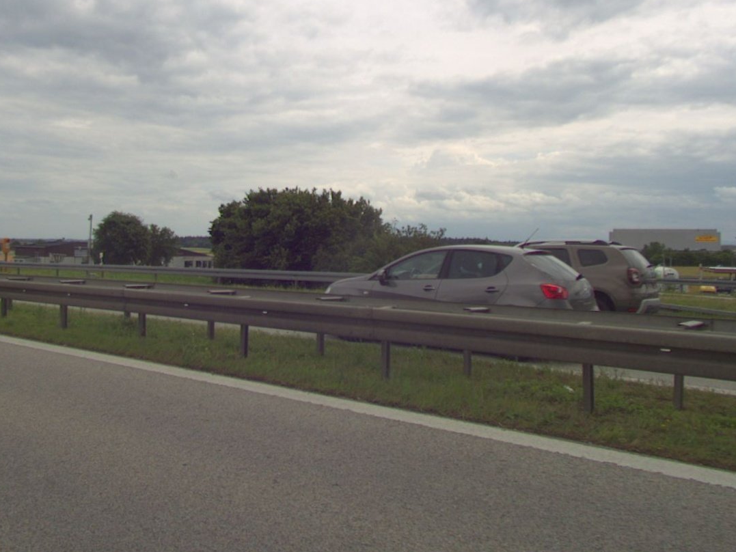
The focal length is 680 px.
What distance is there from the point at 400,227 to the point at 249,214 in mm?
9792

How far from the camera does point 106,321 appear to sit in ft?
37.4

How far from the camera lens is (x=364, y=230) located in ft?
126

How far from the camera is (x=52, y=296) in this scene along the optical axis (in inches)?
388

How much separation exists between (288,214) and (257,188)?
175 inches

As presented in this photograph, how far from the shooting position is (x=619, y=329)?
253 inches

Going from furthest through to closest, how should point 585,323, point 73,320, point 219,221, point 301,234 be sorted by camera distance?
point 219,221, point 301,234, point 73,320, point 585,323

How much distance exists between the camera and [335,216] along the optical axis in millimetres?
36400

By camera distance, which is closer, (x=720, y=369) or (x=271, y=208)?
(x=720, y=369)

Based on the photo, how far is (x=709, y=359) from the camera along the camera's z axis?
5.17 m

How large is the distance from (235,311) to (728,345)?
15.5 feet

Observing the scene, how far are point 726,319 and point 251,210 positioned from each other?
33257mm

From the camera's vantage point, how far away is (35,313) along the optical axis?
1229 centimetres

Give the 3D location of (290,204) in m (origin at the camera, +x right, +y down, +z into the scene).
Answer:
(-4.37, -3.86, 37.31)

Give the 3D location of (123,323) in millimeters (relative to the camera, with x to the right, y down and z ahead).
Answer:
(-4217, 802, 11395)

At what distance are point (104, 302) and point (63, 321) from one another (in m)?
2.69

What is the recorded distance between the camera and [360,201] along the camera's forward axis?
3890 centimetres

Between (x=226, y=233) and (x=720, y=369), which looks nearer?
(x=720, y=369)

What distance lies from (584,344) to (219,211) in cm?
4122

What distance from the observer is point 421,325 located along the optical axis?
6.43m

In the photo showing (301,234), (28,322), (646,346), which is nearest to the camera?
(646,346)

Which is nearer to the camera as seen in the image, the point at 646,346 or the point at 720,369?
the point at 720,369

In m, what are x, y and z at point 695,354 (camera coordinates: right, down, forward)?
(2.31, 0.53, 5.28)
